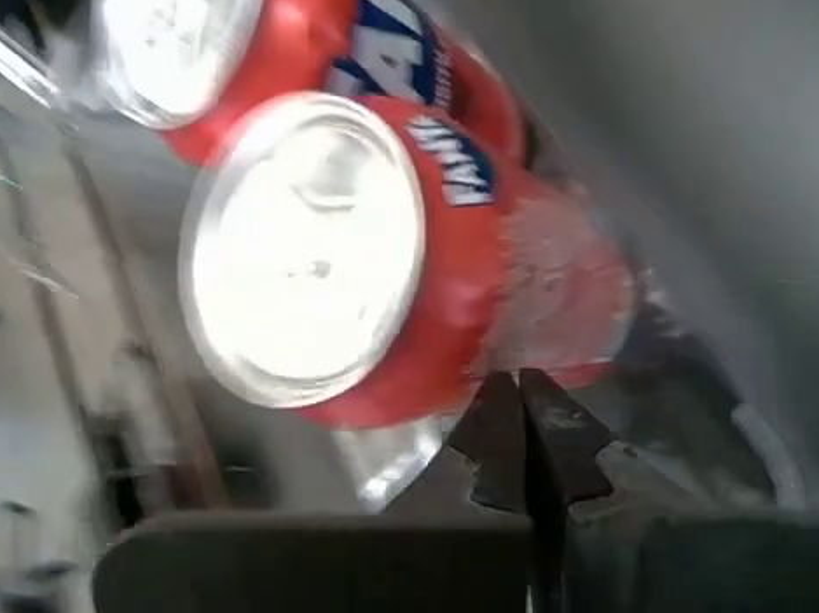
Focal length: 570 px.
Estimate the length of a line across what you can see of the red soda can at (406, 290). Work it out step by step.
Real size ~ 5.3 cm
Opposite edges: (399, 421), (418, 106)
Size in pixels = sqrt((418 - 399)**2 + (421 - 106)**2) = 316 px
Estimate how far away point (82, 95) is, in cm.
39.1
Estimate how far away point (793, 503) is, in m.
0.163
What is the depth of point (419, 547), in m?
0.035
